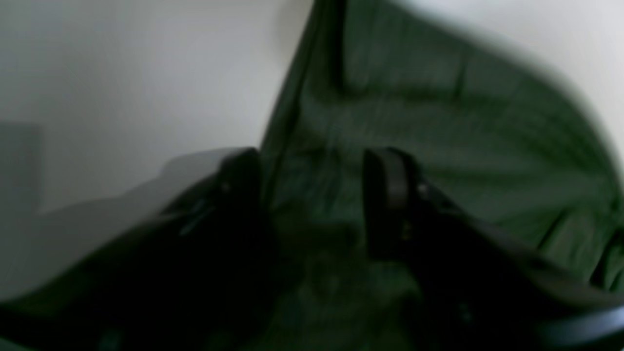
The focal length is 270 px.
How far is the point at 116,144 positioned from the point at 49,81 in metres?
0.026

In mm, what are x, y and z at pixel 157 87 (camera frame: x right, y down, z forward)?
(-57, -32, 94)

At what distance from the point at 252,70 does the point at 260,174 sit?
0.042 metres

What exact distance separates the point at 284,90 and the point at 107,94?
0.202 ft

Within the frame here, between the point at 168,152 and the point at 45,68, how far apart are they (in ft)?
0.139

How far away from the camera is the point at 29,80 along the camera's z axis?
80 millimetres

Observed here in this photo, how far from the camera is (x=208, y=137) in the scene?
0.103 metres

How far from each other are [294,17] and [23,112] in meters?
0.099

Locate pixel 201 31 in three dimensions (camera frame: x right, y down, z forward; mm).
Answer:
(-42, -54, 96)

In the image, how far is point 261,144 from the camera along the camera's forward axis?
0.352 ft

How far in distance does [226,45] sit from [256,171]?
49mm

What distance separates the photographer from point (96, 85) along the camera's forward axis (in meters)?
0.087

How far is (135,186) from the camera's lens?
9.6 cm

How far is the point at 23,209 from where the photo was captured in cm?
8.4

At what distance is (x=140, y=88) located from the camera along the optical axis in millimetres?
92

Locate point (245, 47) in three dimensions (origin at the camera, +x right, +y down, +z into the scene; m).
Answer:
(-0.028, -0.051, 0.103)

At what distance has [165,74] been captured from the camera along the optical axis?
0.094 meters

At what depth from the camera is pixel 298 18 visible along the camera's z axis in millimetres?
110
